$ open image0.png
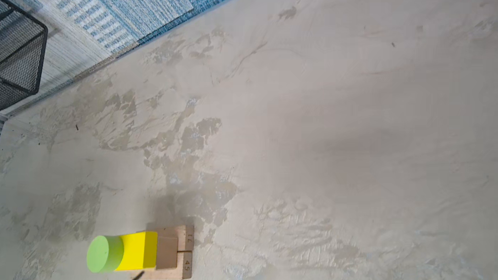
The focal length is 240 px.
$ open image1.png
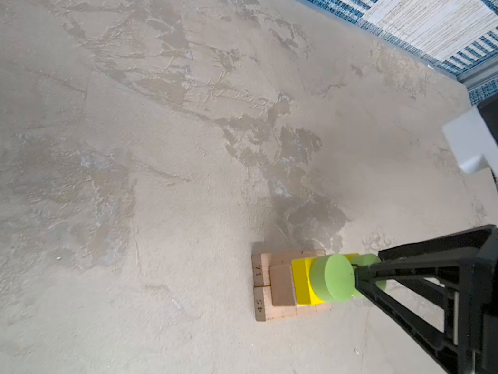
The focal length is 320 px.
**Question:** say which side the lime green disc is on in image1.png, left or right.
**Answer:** Right.

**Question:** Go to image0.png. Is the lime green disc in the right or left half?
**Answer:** Left.

